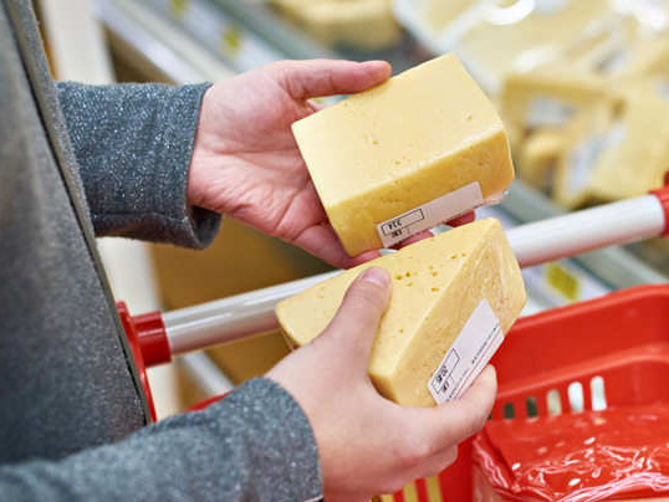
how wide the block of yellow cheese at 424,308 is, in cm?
9.2cm
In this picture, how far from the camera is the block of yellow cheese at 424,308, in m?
0.788m
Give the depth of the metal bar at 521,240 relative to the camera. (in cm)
93.4cm
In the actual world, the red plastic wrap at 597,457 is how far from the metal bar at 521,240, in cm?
16.2cm
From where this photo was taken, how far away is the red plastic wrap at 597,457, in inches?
34.6in
